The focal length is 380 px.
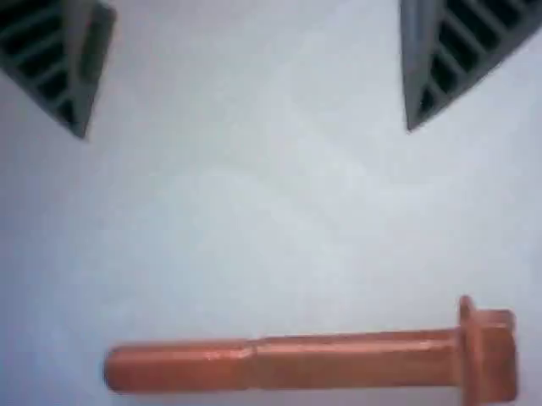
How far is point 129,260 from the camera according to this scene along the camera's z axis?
20.5cm

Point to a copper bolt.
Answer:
[314, 364]

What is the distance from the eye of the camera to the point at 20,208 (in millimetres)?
191

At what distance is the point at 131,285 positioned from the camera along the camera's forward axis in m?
0.21

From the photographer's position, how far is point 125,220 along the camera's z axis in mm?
195
